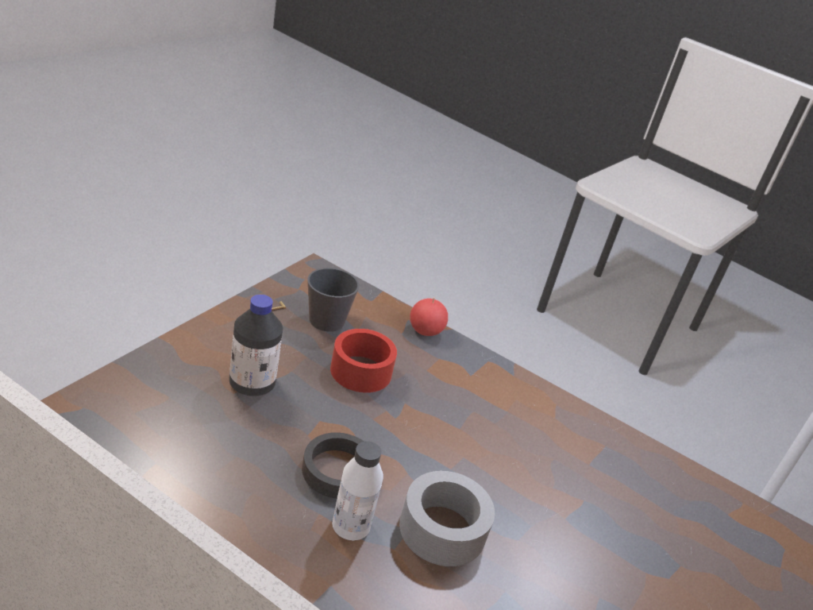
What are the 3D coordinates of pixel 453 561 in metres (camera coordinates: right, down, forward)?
(0.058, 0.314, 1.011)

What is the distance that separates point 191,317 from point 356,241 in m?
0.714

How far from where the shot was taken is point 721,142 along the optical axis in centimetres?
251.0

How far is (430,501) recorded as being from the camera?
3.542 feet

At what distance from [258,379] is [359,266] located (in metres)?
1.529

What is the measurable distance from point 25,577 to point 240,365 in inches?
14.89

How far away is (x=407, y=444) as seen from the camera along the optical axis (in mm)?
1175

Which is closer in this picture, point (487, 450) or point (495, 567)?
point (495, 567)

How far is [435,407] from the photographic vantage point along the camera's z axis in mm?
1251

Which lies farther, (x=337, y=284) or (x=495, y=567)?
(x=337, y=284)

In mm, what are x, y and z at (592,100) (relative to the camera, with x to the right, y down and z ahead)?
(767, -843, 3409)

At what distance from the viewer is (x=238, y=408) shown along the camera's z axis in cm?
116.8

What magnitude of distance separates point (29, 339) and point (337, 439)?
1.309 metres

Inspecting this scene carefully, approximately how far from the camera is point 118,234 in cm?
256.9

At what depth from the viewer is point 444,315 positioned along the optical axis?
1.370m

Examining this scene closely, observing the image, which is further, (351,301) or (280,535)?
(351,301)

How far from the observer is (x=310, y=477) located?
1.070 m
